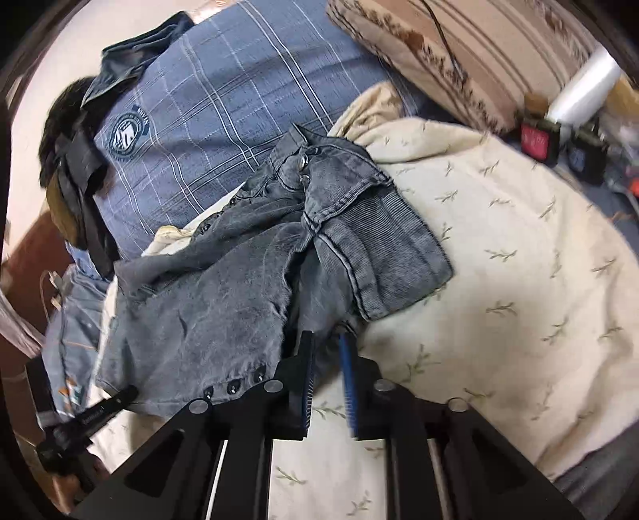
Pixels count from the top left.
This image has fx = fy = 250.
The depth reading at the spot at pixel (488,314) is 136 mm.
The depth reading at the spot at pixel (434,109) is 349 mm.
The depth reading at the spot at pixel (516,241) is 150 mm.
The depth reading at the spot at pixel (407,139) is 275 mm.
